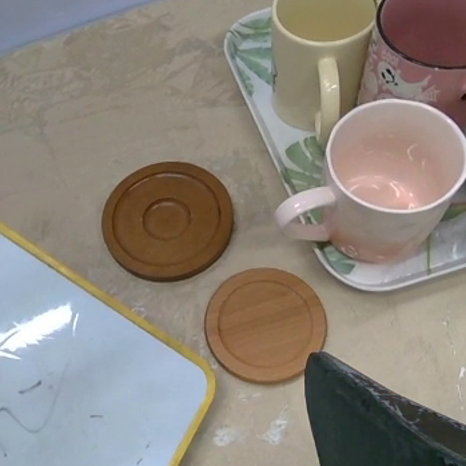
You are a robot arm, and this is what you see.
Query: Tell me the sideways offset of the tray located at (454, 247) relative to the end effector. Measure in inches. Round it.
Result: 9 inches right
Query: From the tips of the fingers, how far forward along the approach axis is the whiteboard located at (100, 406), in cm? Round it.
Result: 8 centimeters
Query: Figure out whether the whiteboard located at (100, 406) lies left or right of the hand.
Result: left
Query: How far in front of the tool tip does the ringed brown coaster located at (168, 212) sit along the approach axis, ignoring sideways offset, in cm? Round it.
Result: 25 centimeters
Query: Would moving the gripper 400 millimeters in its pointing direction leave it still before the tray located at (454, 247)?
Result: no
